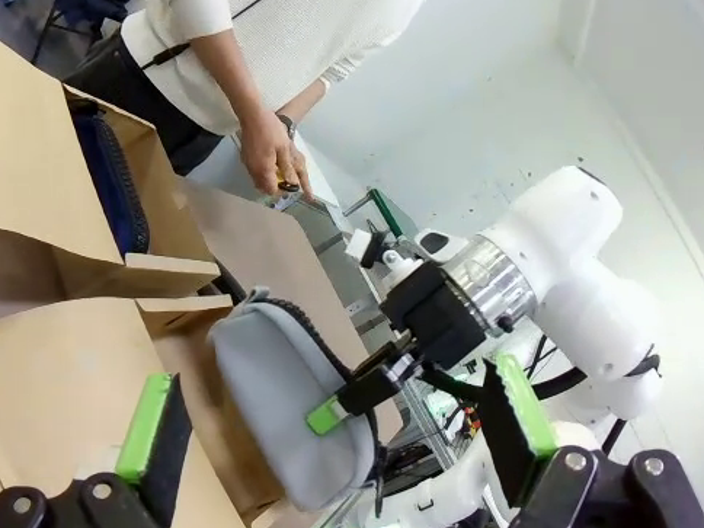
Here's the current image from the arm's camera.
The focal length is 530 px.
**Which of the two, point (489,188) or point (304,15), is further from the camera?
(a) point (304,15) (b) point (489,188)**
(b)

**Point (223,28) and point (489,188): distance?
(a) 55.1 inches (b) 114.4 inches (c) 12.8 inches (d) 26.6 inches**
(b)

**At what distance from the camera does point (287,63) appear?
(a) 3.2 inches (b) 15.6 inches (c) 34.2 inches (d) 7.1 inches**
(c)

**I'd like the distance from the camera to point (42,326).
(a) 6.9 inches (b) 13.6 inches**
(b)

